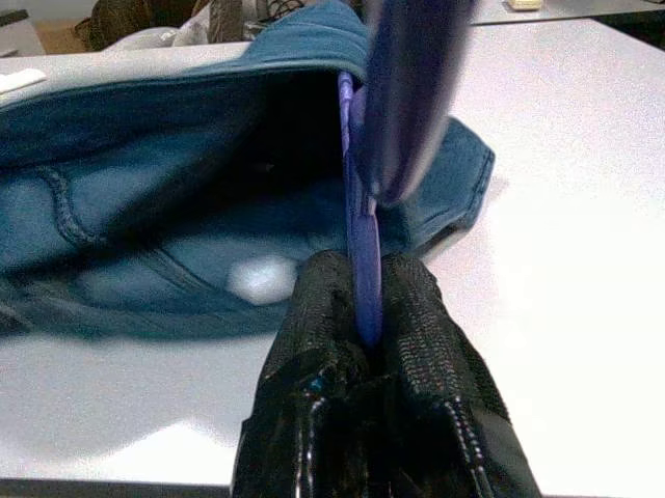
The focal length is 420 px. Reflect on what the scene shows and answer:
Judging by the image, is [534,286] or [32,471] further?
[534,286]

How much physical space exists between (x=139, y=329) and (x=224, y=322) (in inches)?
1.59

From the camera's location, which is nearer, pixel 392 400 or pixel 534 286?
pixel 392 400

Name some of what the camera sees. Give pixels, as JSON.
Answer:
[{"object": "hanger", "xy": [400, 93]}]

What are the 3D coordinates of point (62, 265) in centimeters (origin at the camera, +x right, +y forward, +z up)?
(-12.9, 19.9, -1.1)

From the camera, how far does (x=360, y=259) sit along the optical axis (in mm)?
74

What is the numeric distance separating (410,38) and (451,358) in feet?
0.148

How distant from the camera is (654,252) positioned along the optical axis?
22.7 cm

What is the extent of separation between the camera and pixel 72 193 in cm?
19.3

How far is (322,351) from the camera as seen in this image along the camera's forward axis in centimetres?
6.1

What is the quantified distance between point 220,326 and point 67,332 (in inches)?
2.91

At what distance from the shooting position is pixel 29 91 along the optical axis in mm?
596

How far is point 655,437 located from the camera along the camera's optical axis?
0.487 ft

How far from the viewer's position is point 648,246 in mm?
231

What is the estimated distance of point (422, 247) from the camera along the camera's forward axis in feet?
0.779

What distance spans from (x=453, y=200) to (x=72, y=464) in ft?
0.731

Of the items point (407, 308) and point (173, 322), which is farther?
point (173, 322)

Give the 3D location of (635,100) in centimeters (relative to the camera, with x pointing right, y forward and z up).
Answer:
(29.3, 40.0, 13.7)
